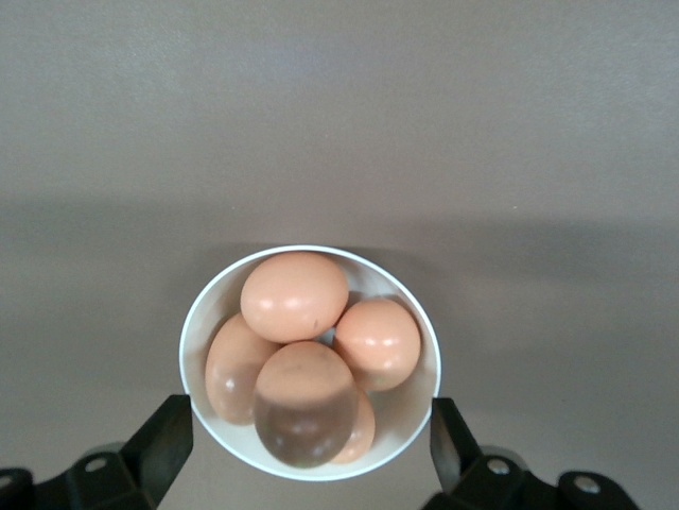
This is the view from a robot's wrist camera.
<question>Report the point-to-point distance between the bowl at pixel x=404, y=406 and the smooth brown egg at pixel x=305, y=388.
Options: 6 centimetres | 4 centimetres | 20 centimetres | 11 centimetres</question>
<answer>6 centimetres</answer>
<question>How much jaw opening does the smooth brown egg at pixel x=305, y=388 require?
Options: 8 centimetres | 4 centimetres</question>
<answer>4 centimetres</answer>
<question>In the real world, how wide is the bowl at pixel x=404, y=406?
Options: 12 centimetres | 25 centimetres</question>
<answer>12 centimetres</answer>
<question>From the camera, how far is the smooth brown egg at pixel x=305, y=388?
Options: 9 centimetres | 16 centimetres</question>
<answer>16 centimetres</answer>
